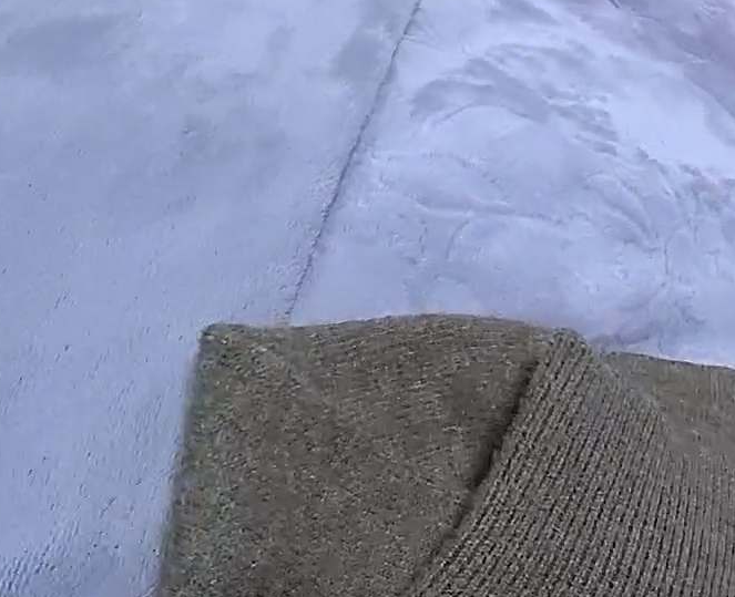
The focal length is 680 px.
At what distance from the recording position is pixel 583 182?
0.667 ft

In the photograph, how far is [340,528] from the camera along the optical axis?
0.126 metres

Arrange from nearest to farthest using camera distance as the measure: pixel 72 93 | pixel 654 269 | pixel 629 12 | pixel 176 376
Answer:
pixel 176 376 → pixel 72 93 → pixel 654 269 → pixel 629 12

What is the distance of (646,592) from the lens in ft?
0.447

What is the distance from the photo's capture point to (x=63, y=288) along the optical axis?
139 mm

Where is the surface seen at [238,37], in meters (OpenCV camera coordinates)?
(-0.036, -0.079, 0.191)

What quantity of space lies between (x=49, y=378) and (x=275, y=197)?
68 mm

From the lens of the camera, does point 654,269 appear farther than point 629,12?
No

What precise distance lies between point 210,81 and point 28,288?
76 mm

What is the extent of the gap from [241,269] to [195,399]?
0.036 meters

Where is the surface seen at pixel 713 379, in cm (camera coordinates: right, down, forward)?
(9.5, 1.8, 17.3)

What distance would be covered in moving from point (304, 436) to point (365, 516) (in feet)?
0.065

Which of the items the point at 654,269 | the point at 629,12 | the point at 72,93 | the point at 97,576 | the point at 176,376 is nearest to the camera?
the point at 97,576

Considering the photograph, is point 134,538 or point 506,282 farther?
point 506,282

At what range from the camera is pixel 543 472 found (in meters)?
0.142

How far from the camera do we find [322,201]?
6.70 inches

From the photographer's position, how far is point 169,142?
0.165 metres

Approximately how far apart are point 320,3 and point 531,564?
0.177 m

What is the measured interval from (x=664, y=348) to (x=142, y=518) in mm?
147

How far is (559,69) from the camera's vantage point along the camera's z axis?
0.773ft

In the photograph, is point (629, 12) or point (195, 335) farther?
point (629, 12)

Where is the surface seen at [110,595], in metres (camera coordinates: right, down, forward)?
(-0.047, 0.051, 0.109)

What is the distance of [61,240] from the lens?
144 mm
